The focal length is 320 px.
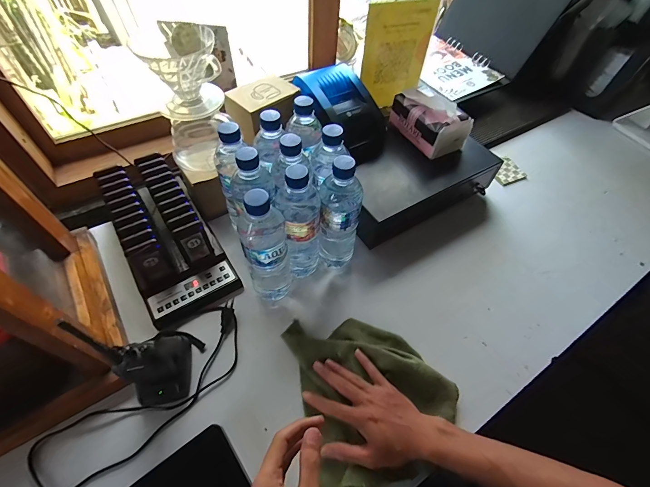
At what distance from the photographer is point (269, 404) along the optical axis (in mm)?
458

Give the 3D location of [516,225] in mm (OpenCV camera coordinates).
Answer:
(402, -38, 672)

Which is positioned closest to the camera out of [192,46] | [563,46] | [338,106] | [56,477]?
[56,477]

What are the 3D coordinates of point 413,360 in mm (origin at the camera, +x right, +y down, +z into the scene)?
(131, 173, 471)

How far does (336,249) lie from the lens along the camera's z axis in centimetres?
55.7

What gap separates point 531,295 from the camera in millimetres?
597

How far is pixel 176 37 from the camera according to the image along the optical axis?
0.49m

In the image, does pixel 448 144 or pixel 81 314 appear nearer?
pixel 81 314

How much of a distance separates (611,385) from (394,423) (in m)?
1.67

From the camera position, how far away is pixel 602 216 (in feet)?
2.32

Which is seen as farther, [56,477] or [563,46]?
[563,46]

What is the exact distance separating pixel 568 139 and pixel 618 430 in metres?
1.41

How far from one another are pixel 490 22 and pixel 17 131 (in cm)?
111.4

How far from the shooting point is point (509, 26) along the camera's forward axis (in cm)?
86.4

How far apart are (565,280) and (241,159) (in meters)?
0.63

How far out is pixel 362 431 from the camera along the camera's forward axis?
1.357 feet

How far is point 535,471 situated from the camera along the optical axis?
35.6 centimetres

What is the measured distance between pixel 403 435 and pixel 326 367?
13.5 cm

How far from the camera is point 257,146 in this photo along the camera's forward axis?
20.16 inches

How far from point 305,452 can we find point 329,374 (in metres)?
0.15

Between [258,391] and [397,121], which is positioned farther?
[397,121]

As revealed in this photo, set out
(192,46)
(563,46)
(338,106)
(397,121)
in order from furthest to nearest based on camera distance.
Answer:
(563,46) > (397,121) > (338,106) > (192,46)

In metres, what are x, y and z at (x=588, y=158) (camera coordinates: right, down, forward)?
(0.660, -0.213, 0.801)
